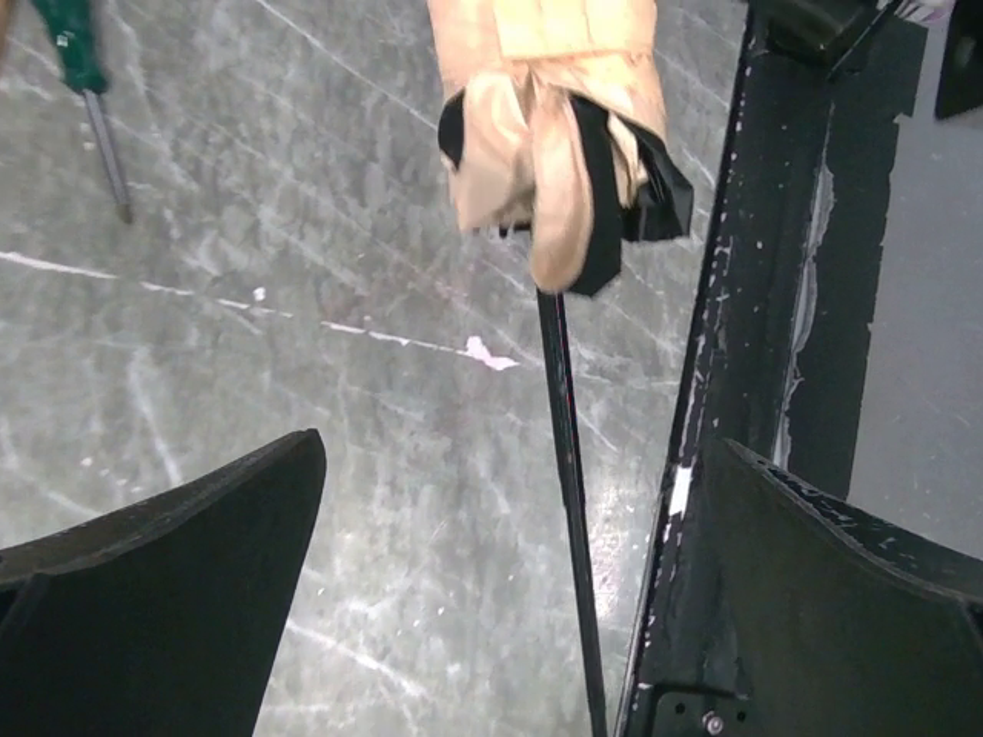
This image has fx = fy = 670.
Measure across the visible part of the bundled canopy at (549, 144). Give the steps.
Physical size ≈ 6.8 cm
Opposite edges: (443, 153), (663, 136)
Size in the image = √((663 − 443)² + (153 − 136)²) = 221 px
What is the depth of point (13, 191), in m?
0.356
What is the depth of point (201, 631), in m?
0.097
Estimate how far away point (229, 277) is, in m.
0.373
